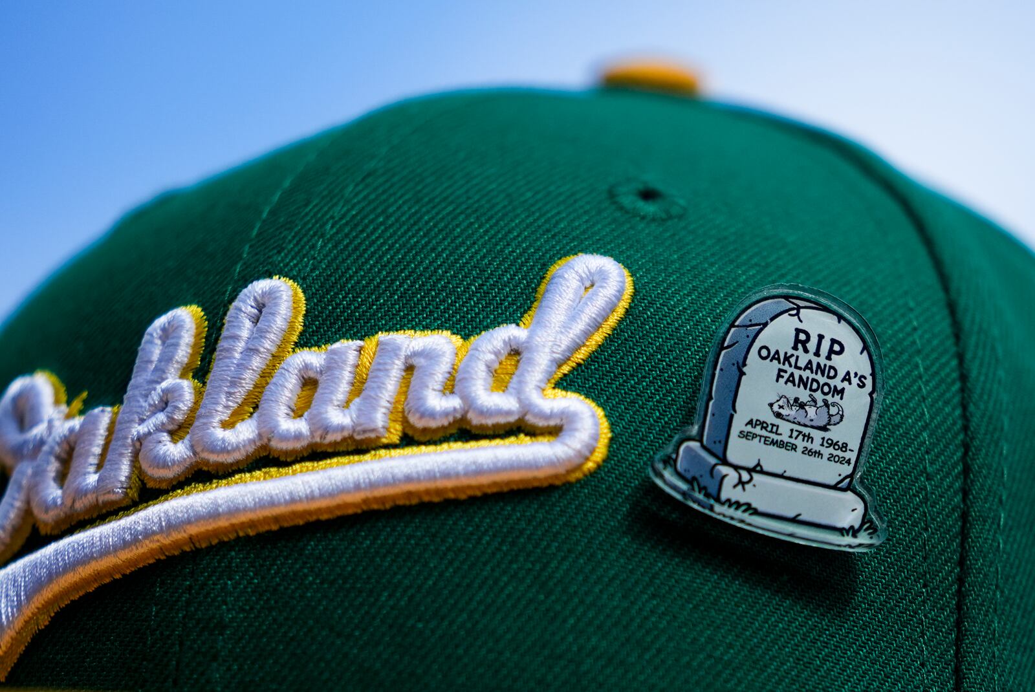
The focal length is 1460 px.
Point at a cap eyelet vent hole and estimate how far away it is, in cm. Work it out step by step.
Location: (646, 201)
Endpoints: (609, 191), (686, 212)
Size in the image = sqrt((686 - 609)^2 + (212 - 191)^2) = 80 px
Real size ≈ 1.1 cm
Depth = focal length * real size / size in the image = 1460 * 1.1 / 80 = 20.1 cm
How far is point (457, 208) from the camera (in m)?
0.202
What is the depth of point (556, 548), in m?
0.181
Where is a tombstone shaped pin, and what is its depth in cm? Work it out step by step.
Location: (786, 424)
Endpoints: (771, 534), (802, 288)
Size in the image = sqrt((802 - 771)^2 + (534 - 288)^2) = 248 px
Real size ≈ 3.1 cm
Depth = focal length * real size / size in the image = 1460 * 3.1 / 248 = 18.2 cm
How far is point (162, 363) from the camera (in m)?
0.193
